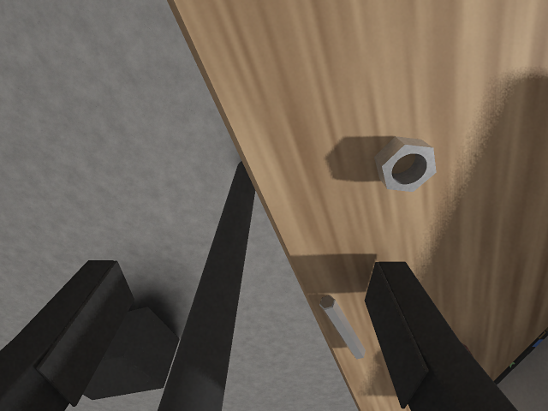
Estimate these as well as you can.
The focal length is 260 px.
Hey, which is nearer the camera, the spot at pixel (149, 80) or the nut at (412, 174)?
the nut at (412, 174)
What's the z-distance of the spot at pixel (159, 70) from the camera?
88.2 centimeters
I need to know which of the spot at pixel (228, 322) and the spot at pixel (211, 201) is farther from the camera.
the spot at pixel (211, 201)
